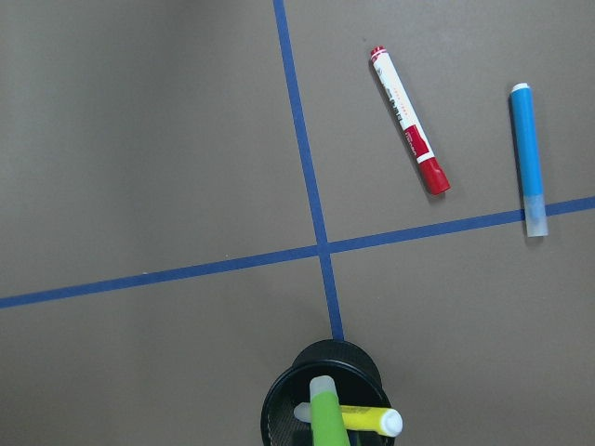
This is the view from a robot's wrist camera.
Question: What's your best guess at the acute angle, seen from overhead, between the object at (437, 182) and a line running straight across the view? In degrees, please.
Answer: 68°

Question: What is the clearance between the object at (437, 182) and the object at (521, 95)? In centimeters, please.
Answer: 6.1 centimeters

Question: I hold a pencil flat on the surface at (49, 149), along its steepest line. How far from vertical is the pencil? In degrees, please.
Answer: 90°

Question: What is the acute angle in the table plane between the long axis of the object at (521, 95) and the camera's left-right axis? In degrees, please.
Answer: 85°

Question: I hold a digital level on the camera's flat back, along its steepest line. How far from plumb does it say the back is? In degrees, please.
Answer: 81°

